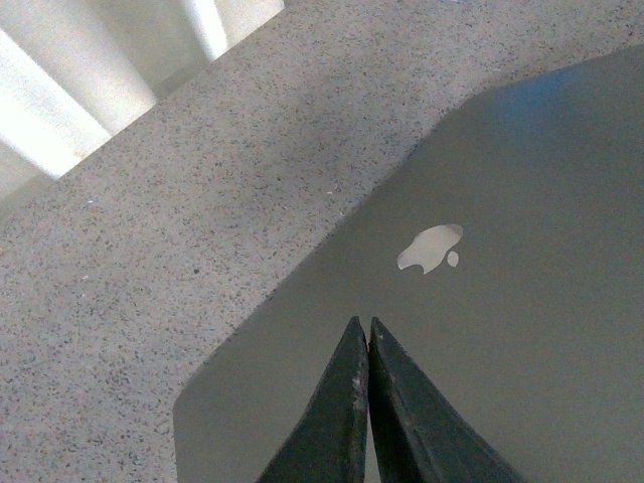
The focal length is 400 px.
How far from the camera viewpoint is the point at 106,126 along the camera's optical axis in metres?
0.35

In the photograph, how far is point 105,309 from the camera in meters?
0.29

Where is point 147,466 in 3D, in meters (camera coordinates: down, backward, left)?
(0.131, -0.238, 0.104)

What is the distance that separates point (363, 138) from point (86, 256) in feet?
0.78

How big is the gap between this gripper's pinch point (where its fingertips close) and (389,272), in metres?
0.17

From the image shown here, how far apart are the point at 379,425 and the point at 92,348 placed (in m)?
0.26

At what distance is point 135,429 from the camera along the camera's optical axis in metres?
0.25

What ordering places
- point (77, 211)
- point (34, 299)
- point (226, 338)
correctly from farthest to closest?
point (77, 211) > point (34, 299) > point (226, 338)

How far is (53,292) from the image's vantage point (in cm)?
29.8

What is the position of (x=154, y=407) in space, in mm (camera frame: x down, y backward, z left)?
(101, -252, 106)

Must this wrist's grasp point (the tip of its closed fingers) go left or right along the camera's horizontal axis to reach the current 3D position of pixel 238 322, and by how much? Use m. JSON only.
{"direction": "left", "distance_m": 0.065}

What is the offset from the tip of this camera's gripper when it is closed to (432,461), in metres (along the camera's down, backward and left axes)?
(0.010, 0.043, -0.007)

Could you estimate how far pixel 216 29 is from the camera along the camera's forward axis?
364 mm

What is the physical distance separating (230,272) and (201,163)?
0.10 m

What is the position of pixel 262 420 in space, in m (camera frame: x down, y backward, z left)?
(0.102, -0.236, 0.035)

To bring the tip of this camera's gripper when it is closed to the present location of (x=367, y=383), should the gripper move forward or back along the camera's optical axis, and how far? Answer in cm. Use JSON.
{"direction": "back", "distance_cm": 2.4}

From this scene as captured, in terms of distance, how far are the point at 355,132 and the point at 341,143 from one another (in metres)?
0.02

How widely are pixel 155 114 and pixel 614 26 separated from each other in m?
0.41

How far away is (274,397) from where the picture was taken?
0.24m

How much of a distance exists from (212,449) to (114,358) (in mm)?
95

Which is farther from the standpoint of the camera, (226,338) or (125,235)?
(125,235)

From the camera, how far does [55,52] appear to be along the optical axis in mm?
282

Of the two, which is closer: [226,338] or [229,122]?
[226,338]

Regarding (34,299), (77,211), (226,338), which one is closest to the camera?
(226,338)

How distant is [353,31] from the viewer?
0.38 m

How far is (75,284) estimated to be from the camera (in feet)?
0.98
